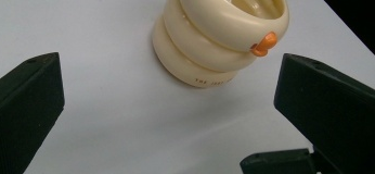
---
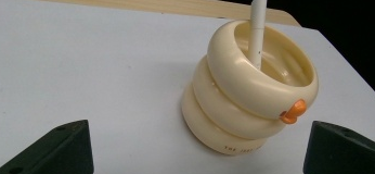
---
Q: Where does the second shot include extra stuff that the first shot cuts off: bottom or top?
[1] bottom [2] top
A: [2] top
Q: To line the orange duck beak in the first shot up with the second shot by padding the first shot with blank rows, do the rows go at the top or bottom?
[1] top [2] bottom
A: [1] top
